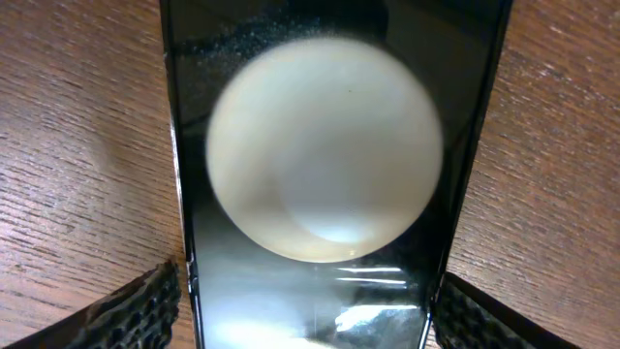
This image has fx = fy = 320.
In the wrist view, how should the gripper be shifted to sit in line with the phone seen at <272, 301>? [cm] Left: 1.0 cm, down: 0.3 cm
